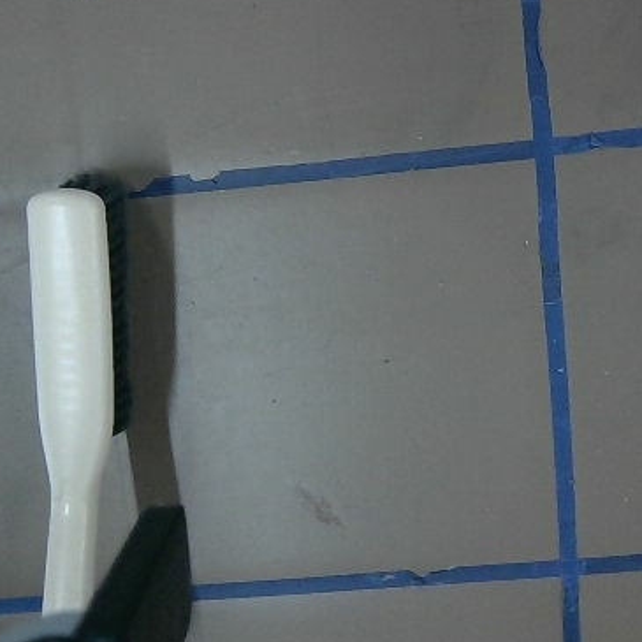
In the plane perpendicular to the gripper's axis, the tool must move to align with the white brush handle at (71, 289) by 15.9 cm left and 0.0 cm up.
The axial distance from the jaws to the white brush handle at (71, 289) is 24.2 cm.
